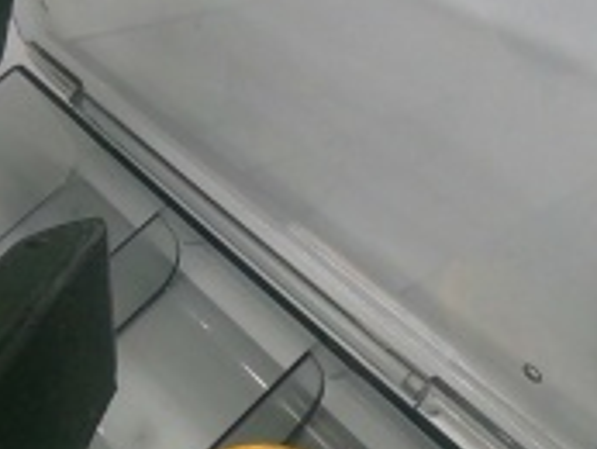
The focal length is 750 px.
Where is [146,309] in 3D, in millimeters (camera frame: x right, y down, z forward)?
(-42, 23, 208)

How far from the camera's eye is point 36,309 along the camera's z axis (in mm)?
73

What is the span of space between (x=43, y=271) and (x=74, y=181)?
0.17m

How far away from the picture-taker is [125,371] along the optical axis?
20.0 centimetres

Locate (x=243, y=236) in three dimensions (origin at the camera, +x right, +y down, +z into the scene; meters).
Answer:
(-0.012, 0.003, 0.160)

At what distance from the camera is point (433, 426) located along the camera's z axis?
12.8 centimetres

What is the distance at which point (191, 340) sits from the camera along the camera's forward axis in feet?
0.66

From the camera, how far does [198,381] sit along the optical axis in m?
0.19

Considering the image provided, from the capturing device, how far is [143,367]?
0.20 m

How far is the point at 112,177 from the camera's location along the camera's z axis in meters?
0.24

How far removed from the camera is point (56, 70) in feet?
0.68

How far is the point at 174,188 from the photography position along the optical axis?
0.17 meters

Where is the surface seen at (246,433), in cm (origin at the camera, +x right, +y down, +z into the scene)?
(-1.1, 4.5, 16.2)

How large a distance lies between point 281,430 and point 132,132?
0.08m

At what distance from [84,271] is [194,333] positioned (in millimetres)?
119
